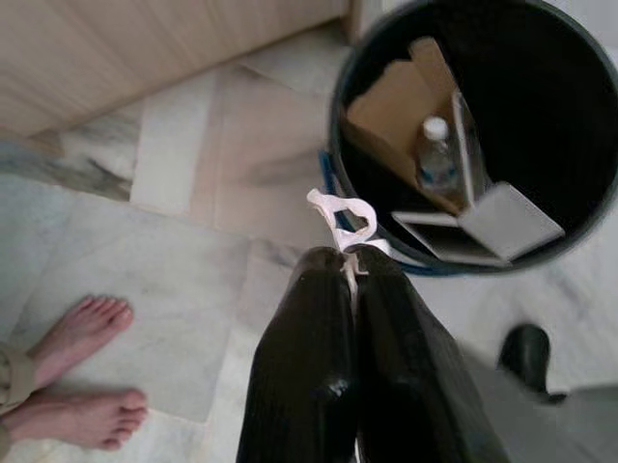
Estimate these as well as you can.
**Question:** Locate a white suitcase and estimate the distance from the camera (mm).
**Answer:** I don't see a white suitcase.

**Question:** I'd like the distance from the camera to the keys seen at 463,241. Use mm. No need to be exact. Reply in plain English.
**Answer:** I can't tell, because I don't see any keys.

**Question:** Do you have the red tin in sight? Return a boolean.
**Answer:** False

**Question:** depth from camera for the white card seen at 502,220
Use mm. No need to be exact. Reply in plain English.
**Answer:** Estimated at 339 mm.

